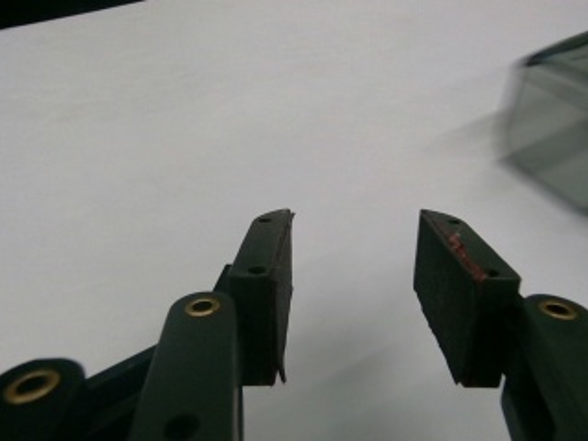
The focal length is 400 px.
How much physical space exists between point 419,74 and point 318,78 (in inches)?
2.55

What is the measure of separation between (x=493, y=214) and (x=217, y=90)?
179 mm

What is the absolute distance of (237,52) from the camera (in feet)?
0.95

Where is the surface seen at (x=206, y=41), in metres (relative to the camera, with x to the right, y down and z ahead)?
(-0.066, -0.136, 0.305)

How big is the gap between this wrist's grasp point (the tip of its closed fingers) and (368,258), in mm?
51

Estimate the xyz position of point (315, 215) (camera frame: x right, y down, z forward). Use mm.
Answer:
(10, -2, 178)

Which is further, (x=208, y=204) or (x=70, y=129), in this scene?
(x=70, y=129)

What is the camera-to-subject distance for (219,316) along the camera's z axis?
0.07 m

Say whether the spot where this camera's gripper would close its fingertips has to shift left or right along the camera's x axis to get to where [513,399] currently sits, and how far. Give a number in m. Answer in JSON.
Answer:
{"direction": "right", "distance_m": 0.022}

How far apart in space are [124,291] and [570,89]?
192 mm

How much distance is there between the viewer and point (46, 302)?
0.16m

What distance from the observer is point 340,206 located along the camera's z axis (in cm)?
18.1

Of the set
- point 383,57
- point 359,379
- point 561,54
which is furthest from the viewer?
point 383,57

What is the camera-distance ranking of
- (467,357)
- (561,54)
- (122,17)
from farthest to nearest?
(122,17), (561,54), (467,357)

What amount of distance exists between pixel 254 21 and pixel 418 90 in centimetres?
15.9

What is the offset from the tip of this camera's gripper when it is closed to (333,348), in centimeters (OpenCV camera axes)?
(-0.2, 3.6, 2.4)

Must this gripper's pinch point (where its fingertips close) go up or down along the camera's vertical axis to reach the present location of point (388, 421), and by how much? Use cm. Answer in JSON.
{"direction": "down", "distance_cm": 5.4}

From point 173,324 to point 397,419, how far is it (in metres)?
0.09

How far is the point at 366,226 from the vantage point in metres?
0.17

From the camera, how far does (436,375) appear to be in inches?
5.01

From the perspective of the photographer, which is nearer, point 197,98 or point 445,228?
point 445,228

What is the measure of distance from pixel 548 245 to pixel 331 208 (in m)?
0.09

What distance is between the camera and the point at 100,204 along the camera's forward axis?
0.20m

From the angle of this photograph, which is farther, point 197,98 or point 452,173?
point 197,98

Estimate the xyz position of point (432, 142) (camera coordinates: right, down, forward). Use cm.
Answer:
(7.3, -4.1, 20.6)

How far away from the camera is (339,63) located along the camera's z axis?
0.876 feet

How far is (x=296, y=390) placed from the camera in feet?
0.42
